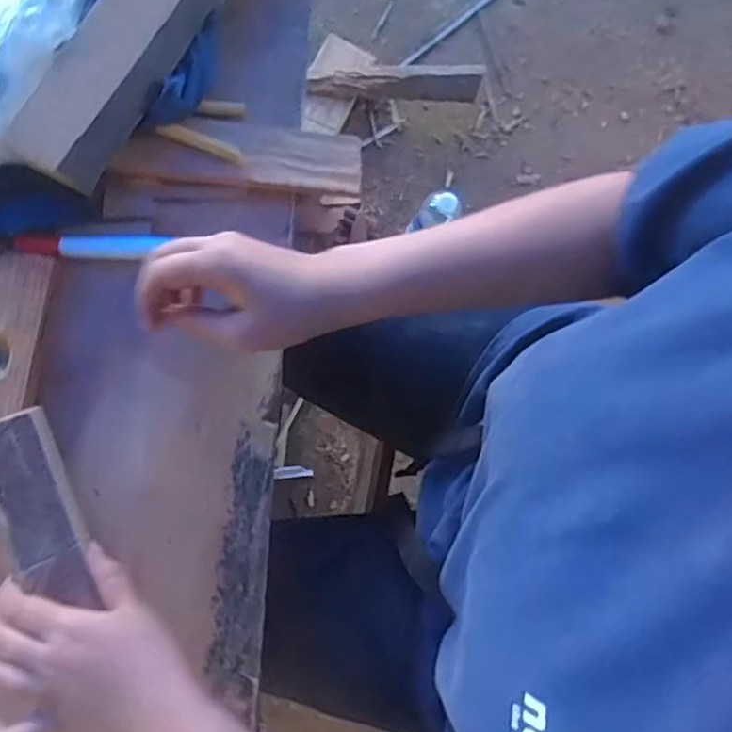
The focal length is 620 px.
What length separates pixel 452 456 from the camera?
50.8 centimetres

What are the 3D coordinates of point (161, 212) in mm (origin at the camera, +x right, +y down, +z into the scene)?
(-163, -122, 462)

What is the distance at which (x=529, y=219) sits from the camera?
16.60 inches

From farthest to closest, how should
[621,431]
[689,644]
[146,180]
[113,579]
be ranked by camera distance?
[146,180] → [113,579] → [621,431] → [689,644]

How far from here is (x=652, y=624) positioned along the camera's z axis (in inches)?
8.83

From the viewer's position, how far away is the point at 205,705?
388mm

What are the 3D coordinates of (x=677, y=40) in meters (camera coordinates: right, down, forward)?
(0.666, -0.714, 1.380)

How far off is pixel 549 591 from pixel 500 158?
115.1cm

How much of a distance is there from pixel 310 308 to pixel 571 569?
20.6cm

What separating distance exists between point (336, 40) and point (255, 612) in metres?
1.089

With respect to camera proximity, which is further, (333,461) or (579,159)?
(579,159)

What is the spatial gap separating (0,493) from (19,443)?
1.36 inches

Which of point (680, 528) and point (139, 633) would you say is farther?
point (139, 633)

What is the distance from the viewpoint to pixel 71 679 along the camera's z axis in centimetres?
37.6

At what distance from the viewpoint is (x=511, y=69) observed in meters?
1.258

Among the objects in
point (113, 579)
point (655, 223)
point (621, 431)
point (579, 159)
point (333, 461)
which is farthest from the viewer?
point (579, 159)

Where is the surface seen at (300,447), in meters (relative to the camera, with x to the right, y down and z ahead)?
(-0.130, 0.147, 1.148)

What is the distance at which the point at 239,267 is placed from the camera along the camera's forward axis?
1.173ft

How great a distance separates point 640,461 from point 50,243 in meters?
0.412

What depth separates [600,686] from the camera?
0.231 metres

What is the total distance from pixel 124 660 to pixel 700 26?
163.9 centimetres

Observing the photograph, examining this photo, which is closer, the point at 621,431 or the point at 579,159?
the point at 621,431

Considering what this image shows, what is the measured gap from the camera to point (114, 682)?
0.380m
